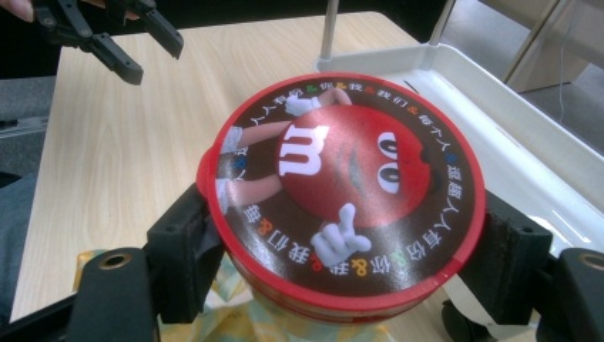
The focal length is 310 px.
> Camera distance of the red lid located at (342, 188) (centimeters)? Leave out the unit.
7.3
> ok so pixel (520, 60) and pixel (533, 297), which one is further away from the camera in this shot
pixel (520, 60)
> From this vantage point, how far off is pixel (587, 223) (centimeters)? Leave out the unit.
28.4
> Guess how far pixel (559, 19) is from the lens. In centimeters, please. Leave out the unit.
114.3
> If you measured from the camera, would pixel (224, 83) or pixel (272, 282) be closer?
pixel (272, 282)
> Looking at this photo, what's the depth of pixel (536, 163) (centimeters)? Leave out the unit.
33.1
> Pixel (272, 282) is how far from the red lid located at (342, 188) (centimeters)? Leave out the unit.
2.6
